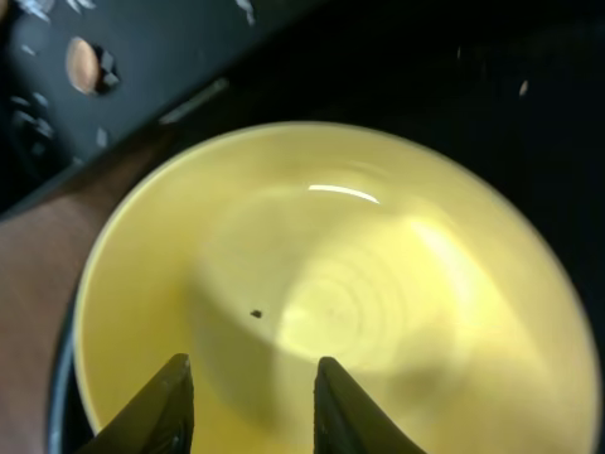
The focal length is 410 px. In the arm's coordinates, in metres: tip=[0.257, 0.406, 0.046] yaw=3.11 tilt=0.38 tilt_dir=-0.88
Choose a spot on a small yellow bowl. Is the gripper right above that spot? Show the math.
Small yellow bowl: at (309, 244)
Going straight down, the gripper lands at: (277, 316)
Offset right in the image ≈ 0.010 m
Offset up in the image ≈ 0.025 m
Image right, in the arm's axes = (cos(yaw), sin(yaw)) = (cos(3.11), sin(3.11)) = (-1.000, 0.032)
Image up, in the arm's axes = (-sin(yaw), cos(yaw)) = (-0.032, -1.000)
Move = offset right * image right + offset up * image up = 0.010 * (-1.000, 0.032) + 0.025 * (-0.032, -1.000) = (-0.011, -0.025) m
Target = tip + move = (0.257, 0.406) + (-0.011, -0.025) = (0.246, 0.381) m
Length of the move = sqrt((-0.011)^2 + (-0.025)^2) = 0.027 m
Lined up (within 0.02 m)? 0.027 >= 0.02, so no
